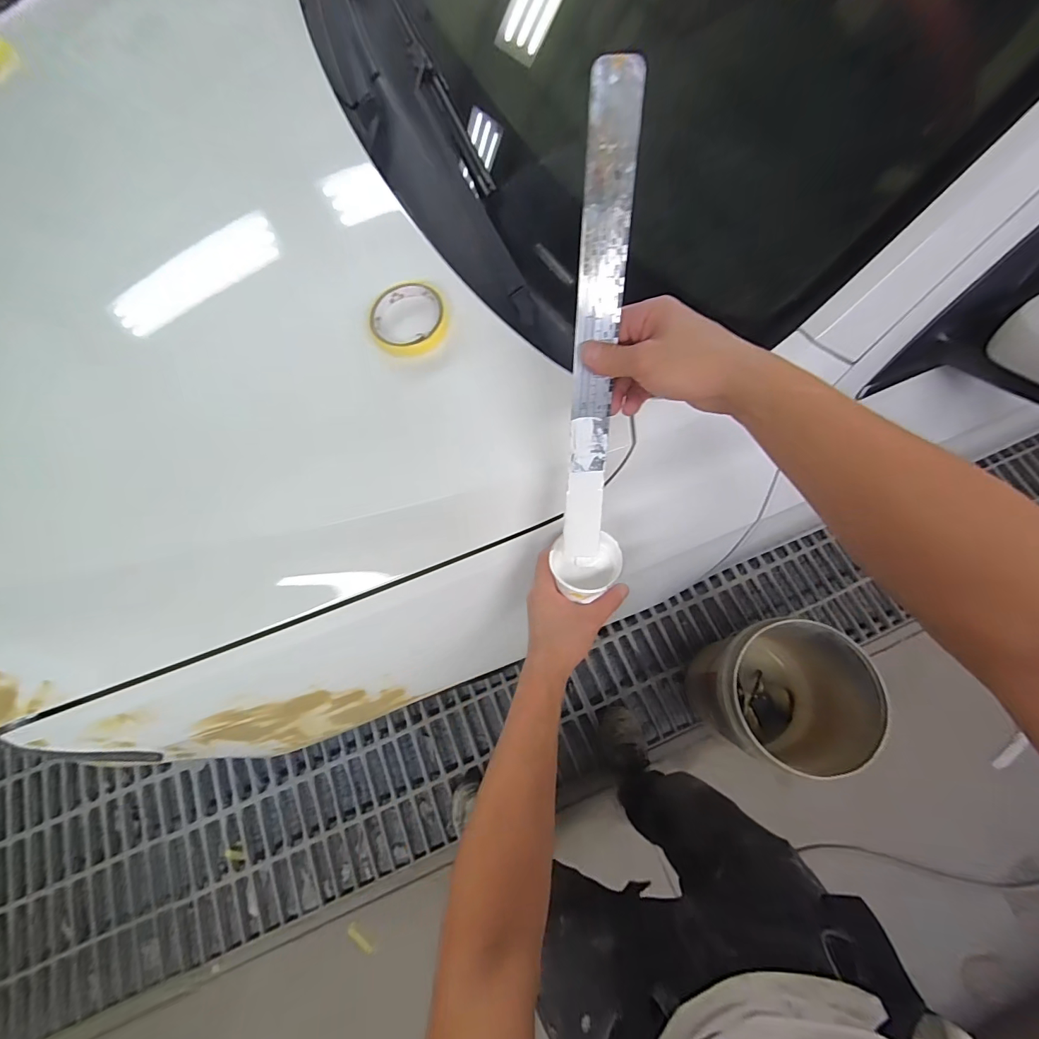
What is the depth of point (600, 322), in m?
0.340
